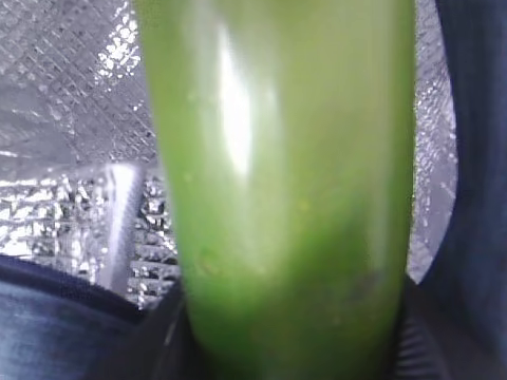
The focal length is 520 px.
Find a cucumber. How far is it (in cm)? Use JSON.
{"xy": [280, 65], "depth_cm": 7.0}
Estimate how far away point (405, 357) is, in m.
0.089
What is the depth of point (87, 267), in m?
0.247
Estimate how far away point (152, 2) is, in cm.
7.3
